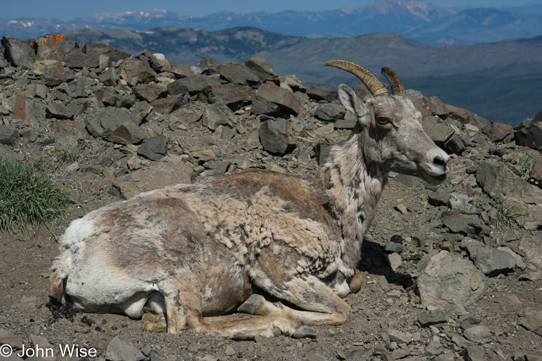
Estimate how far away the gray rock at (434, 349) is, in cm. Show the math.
Opposite edges: (425, 348), (442, 348)
True size ≈ 23.0 cm
Size in the image = 442 − 425 = 17 px
Focal length ≈ 380 px
Depth = focal length × true size / size in the image = 380 × 23.0 / 17 = 514.1 cm
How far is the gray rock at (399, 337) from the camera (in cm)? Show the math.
Opposite edges: (387, 333), (411, 338)
True size ≈ 33.8 cm
Size in the image = √((411 − 387)² + (338 − 333)²) = 25 px
Depth = focal length × true size / size in the image = 380 × 33.8 / 25 = 513.8 cm
